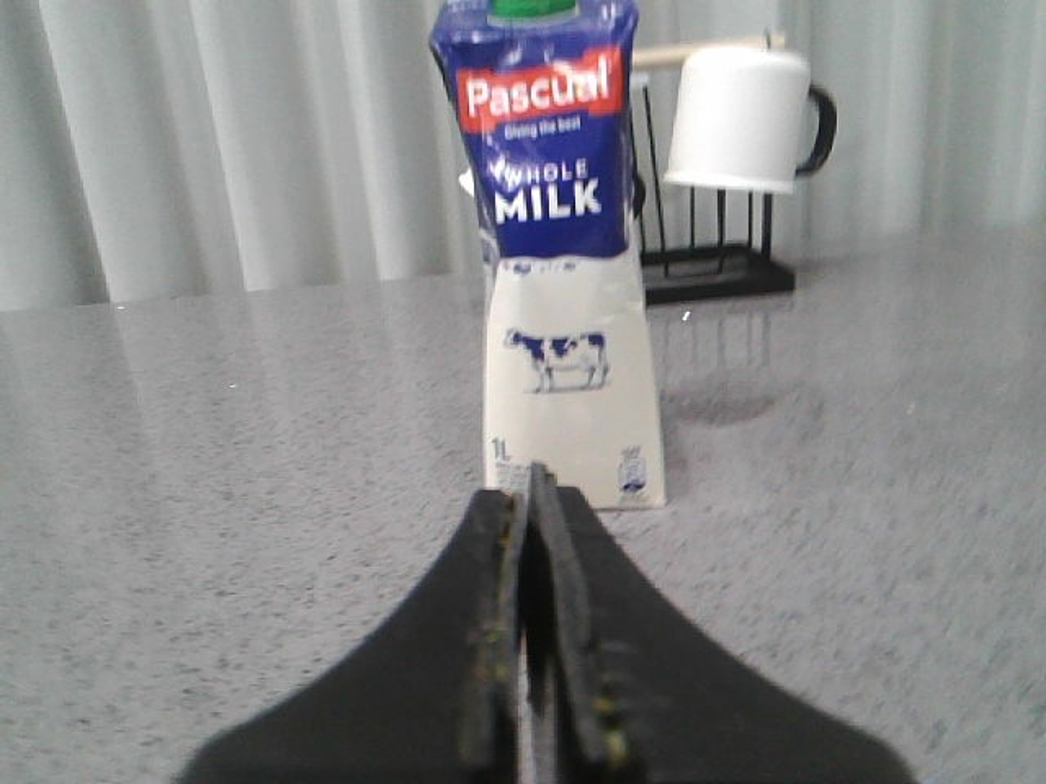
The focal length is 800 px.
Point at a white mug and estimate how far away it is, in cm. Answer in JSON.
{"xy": [742, 97], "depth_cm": 53.4}
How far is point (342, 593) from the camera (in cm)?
29.2
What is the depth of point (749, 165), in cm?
54.5
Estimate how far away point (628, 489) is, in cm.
32.5
